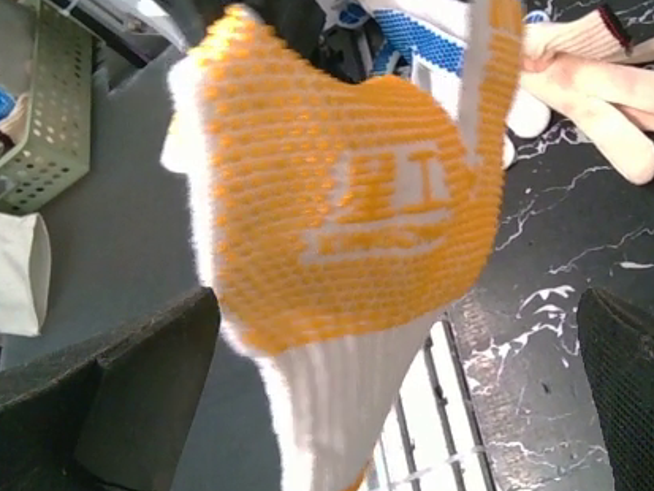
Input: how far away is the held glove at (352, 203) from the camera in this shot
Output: 148 millimeters.
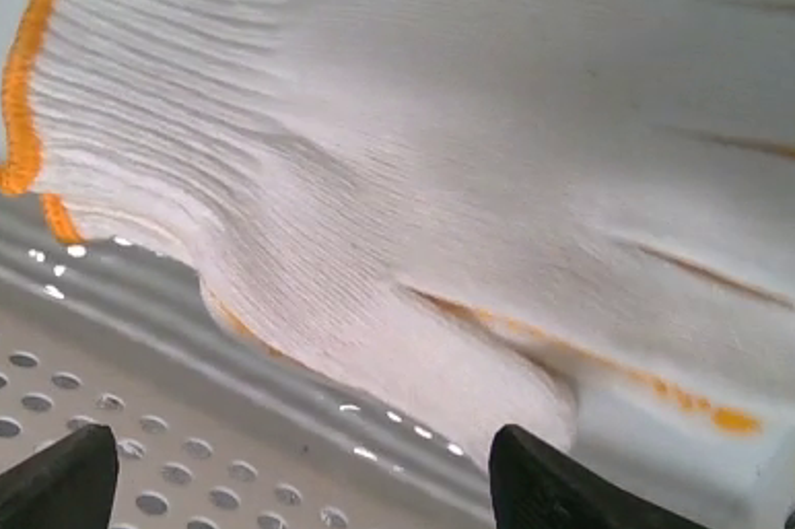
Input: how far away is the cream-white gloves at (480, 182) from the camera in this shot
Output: 203 millimeters.
